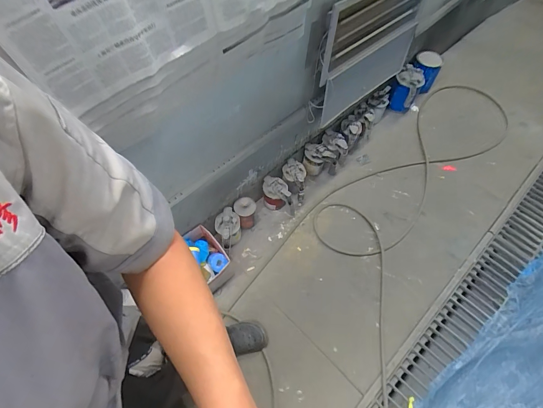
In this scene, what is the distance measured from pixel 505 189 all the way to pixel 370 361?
118.9 centimetres

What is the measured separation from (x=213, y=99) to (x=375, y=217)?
99.8 cm

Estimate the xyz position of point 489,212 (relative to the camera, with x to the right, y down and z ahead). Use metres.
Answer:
(1.096, 0.045, 1.583)

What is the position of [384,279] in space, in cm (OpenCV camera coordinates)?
(51.0, 34.0, 142.8)

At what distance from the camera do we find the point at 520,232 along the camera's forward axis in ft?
5.146

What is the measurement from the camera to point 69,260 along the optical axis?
0.231m

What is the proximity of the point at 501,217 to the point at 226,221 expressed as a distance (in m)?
1.370

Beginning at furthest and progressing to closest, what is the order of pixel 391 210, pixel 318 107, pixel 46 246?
pixel 391 210 > pixel 318 107 > pixel 46 246

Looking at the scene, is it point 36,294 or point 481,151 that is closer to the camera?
point 36,294

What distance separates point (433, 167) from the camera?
179.2 cm

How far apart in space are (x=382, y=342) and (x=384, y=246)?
43.8cm

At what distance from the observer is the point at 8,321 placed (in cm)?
19.3

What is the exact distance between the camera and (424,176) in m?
1.752

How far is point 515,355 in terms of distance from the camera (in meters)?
0.901

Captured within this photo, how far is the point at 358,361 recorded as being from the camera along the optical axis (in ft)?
4.111

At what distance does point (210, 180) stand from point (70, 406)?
3.281ft

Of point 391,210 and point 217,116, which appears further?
point 391,210

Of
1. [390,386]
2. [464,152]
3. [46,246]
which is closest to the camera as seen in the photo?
[46,246]

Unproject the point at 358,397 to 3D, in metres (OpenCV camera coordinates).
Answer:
(0.324, 0.721, 1.177)

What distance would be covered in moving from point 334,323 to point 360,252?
14.04 inches

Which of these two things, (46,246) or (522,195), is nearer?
(46,246)

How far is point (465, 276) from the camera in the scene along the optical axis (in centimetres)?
145.0

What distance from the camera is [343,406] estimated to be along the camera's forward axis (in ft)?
3.814
